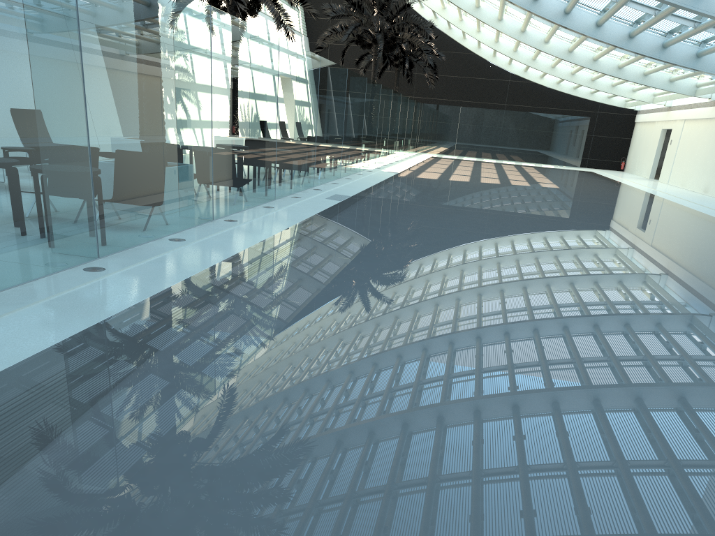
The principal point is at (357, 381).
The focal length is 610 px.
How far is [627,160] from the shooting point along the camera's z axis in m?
34.7

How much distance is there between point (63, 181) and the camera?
539cm

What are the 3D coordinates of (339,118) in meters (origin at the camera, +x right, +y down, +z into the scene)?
(-0.45, -6.60, 15.31)

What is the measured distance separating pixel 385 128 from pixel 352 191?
10033 millimetres

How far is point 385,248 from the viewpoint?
8.02 metres

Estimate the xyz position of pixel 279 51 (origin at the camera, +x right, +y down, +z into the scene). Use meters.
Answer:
(-1.32, -5.59, 10.31)

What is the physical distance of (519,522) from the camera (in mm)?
2610

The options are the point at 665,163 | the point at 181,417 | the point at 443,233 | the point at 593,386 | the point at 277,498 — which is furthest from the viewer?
the point at 665,163

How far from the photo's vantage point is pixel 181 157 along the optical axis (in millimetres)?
7466

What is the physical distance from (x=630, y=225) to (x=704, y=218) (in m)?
3.90

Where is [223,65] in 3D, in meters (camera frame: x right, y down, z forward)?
(-1.82, -4.27, 8.23)

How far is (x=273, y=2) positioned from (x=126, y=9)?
14.1m

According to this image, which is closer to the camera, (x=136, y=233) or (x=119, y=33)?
(x=119, y=33)

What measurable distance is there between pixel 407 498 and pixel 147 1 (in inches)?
242

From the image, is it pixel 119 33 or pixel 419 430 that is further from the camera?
pixel 119 33

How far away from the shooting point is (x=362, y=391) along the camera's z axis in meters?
3.74

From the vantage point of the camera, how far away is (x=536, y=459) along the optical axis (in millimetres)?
3128

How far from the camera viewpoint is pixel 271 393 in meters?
3.61

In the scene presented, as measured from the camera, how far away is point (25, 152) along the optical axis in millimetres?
4879

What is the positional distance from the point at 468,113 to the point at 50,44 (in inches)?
1298

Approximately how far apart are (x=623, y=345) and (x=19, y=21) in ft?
17.6

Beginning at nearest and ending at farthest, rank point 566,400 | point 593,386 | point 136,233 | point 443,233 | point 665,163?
point 566,400 → point 593,386 → point 136,233 → point 443,233 → point 665,163

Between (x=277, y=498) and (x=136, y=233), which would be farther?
(x=136, y=233)
